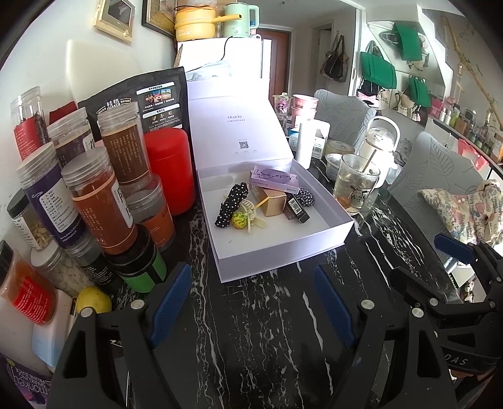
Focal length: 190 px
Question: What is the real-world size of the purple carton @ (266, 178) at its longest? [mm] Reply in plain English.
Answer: Judging from the image, the purple carton @ (266, 178) is about 89 millimeters long.

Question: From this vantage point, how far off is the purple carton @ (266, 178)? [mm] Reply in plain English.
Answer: Looking through the camera, the purple carton @ (266, 178) is about 341 millimeters away.

